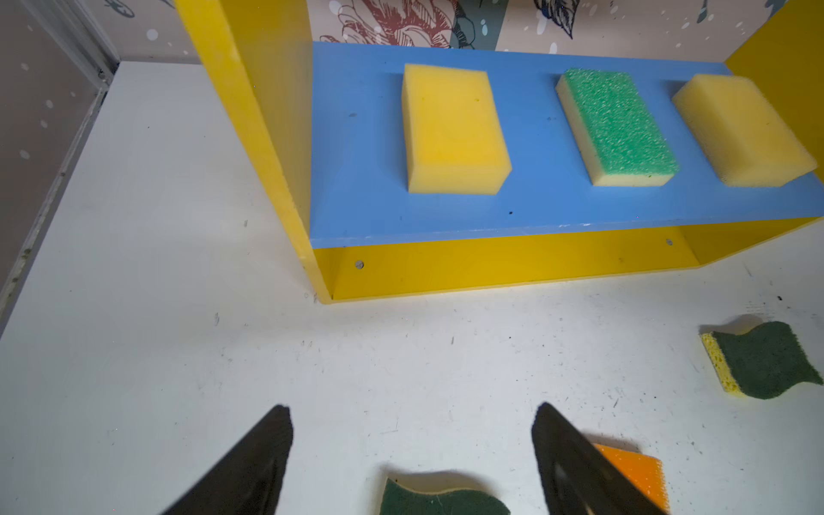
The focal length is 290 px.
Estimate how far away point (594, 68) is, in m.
0.31
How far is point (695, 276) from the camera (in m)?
0.40
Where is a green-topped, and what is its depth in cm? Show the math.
Position in the image: (616, 125)
Edges: (595, 70), (640, 187)
Size in the image = sqrt((640 - 595)^2 + (187 - 70)^2) = 125 px
Physical size: about 11.3 cm
Distance = focal length * physical size / size in the image = 290 * 11.3 / 125 = 26.2 cm
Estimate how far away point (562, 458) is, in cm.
7.7
